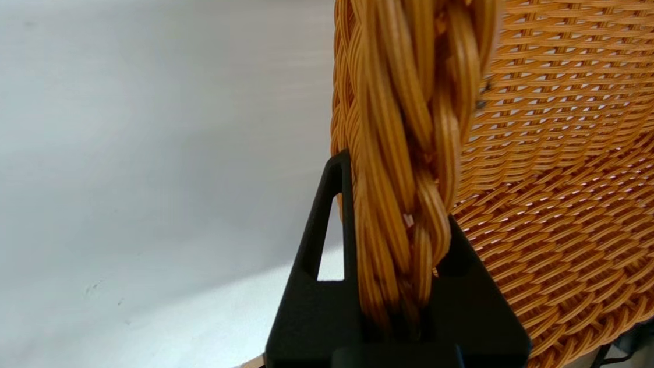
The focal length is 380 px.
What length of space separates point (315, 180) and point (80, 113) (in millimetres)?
133

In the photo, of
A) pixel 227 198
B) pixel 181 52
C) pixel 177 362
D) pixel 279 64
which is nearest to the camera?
pixel 181 52

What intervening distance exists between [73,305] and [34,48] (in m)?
0.141

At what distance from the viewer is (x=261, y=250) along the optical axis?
0.850 feet

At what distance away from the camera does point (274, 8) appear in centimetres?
19.4

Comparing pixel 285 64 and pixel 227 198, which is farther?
pixel 227 198

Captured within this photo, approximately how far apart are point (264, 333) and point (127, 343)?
94mm

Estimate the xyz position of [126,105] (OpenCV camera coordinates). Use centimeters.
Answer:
(-9.7, -3.8, 18.6)

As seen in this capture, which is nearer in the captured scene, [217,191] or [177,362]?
[217,191]

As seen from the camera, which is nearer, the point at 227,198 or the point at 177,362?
the point at 227,198

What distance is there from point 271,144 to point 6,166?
0.407 ft

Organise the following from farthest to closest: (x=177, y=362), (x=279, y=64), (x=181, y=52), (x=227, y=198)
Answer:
1. (x=177, y=362)
2. (x=227, y=198)
3. (x=279, y=64)
4. (x=181, y=52)

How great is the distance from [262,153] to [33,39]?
115mm

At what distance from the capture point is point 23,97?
0.169 meters

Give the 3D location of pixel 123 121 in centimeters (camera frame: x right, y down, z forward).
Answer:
(-10.0, -3.1, 18.9)

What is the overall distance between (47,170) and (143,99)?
0.056 m

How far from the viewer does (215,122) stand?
8.18 inches

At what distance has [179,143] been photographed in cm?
20.5

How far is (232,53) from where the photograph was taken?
19.6 cm

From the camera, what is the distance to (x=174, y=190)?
0.707 feet

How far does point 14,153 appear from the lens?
0.177 m

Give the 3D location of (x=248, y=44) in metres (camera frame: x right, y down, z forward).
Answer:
(-0.040, -0.073, 0.197)

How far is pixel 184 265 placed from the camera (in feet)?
0.785
